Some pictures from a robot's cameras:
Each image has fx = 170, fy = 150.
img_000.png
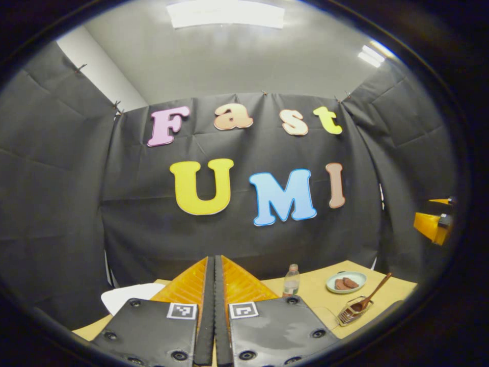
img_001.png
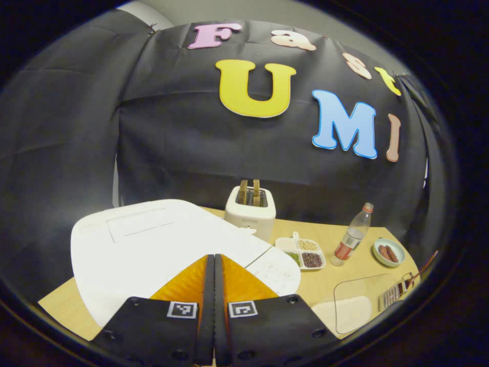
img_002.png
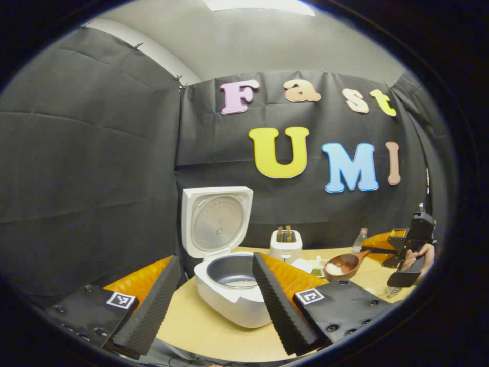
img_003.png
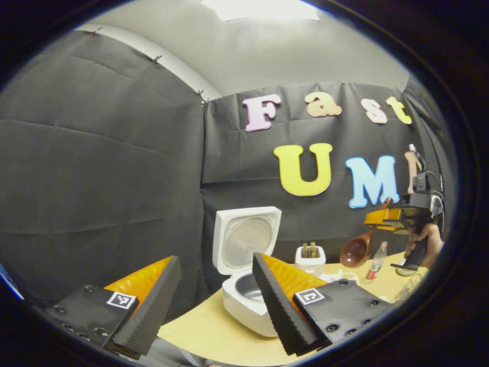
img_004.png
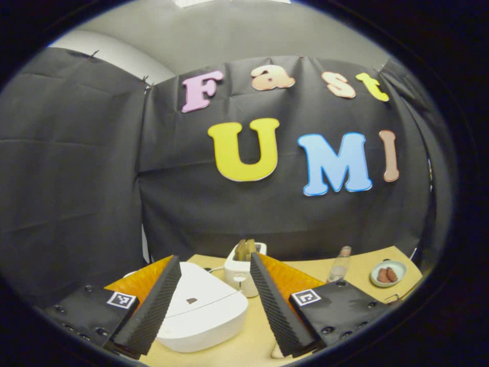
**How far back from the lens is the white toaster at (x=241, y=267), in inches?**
18.8

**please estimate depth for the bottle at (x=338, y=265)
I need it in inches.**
12.7

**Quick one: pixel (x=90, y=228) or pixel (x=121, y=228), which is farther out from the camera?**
pixel (x=121, y=228)

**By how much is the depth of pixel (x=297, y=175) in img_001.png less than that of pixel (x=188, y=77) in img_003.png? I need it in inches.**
54.0

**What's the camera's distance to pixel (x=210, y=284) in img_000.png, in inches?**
3.5

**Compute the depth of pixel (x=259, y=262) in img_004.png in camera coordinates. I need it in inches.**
5.1

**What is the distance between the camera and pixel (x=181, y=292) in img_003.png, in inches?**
31.4

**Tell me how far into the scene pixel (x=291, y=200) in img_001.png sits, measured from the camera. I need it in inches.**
28.3

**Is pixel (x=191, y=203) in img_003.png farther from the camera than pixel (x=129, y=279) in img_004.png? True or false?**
true

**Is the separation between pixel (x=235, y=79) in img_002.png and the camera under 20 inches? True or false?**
false

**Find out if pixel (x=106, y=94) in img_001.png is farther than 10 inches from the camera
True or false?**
true

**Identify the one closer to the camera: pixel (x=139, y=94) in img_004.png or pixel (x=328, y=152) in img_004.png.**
pixel (x=328, y=152) in img_004.png

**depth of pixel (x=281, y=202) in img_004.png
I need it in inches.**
29.1

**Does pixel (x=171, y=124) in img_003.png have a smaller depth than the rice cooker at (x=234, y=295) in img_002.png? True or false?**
false

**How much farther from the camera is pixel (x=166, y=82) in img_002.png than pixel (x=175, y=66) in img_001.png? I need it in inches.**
15.9

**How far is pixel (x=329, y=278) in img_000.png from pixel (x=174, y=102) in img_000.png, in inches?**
67.5

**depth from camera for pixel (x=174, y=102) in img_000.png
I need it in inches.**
42.7

